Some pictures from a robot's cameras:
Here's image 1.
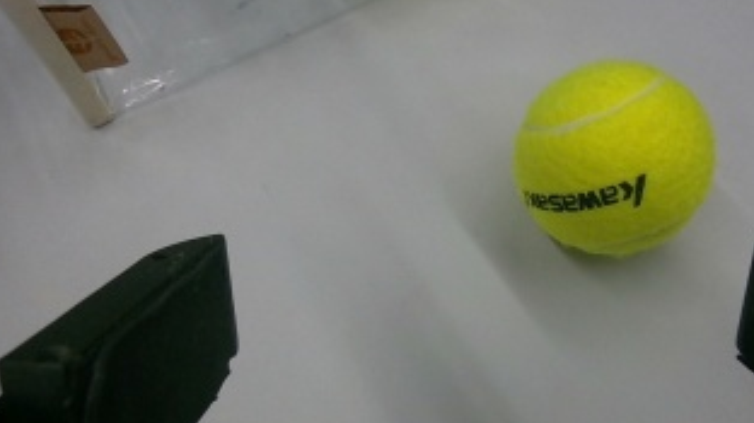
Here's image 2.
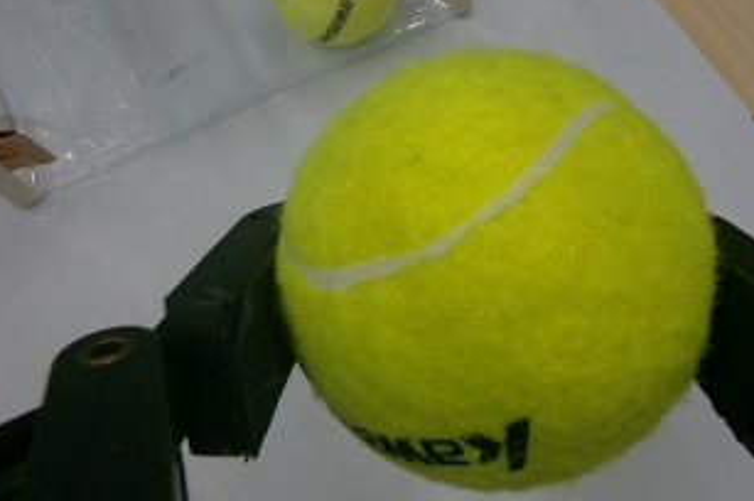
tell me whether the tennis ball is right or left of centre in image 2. right
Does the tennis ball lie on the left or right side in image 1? right
